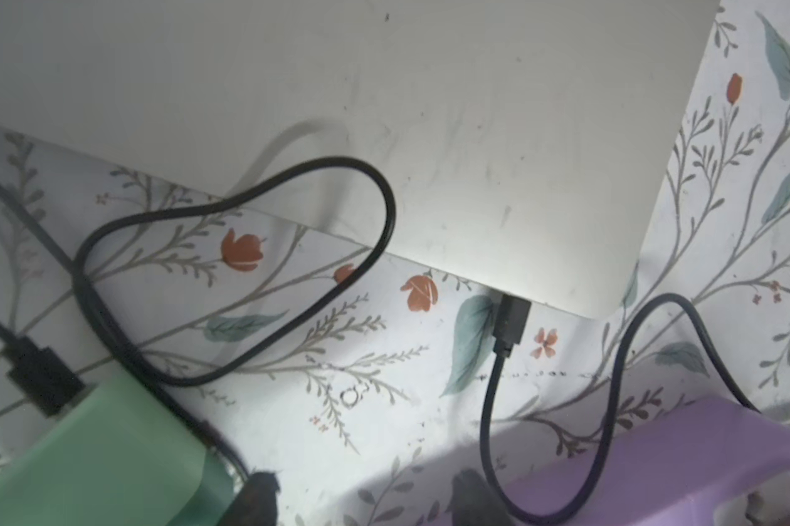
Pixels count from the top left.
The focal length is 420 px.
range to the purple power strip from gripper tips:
5 inches
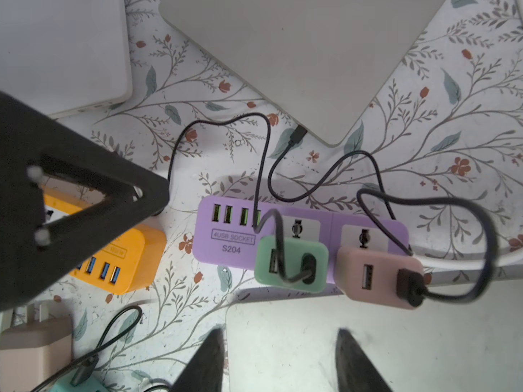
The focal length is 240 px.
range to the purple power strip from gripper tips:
4 inches
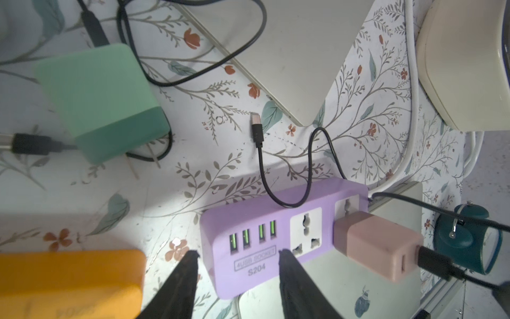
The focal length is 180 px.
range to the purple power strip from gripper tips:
1 inch
